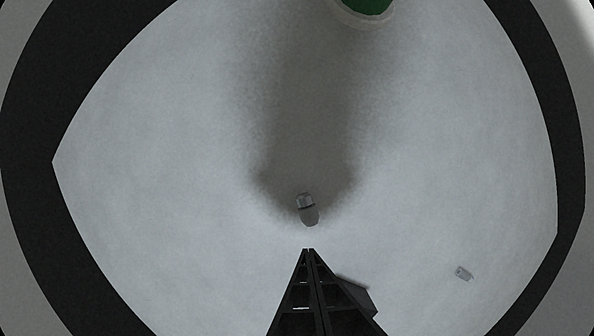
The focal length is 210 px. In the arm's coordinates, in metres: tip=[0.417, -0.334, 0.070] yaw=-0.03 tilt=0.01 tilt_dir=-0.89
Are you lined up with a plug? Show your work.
Plug: at (307, 209)
Spot straight below the gripper: (303, 222)
Error right in the image ≈ 0.004 m
Error up in the image ≈ 0.015 m
Image right, in the arm's axes = (cos(yaw), sin(yaw)) = (cos(-0.03), sin(-0.03)) = (1.000, -0.030)
Image up, in the arm's axes = (-sin(yaw), cos(yaw)) = (0.030, 1.000)
Move = error right · image right + error up · image up = 0.004 · (1.000, -0.030) + 0.015 · (0.030, 1.000) = (0.004, 0.015) m
Target = tip + move = (0.417, -0.334) + (0.004, 0.015) = (0.421, -0.319) m
Distance to move = √(0.004² + 0.015²) = 0.016 m
Lined up (within 0.02 m)? 0.016 < 0.02, so yes
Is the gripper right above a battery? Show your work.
Battery: at (464, 275)
Spot straight below the gripper: (303, 222)
Error right in the image ≈ 0.257 m
Error up in the image ≈ -0.112 m
Image right, in the arm's axes = (cos(yaw), sin(yaw)) = (cos(-0.03), sin(-0.03)) = (1.000, -0.030)
Image up, in the arm's axes = (-sin(yaw), cos(yaw)) = (0.030, 1.000)
Move = error right · image right + error up · image up = 0.257 · (1.000, -0.030) + (-0.112) · (0.030, 1.000) = (0.254, -0.120) m
Target = tip + move = (0.417, -0.334) + (0.254, -0.120) = (0.671, -0.454) m
Distance to move = √(0.254² + (-0.120)²) = 0.281 m
Lined up (within 0.02 m)? 0.281 ≥ 0.02, so no
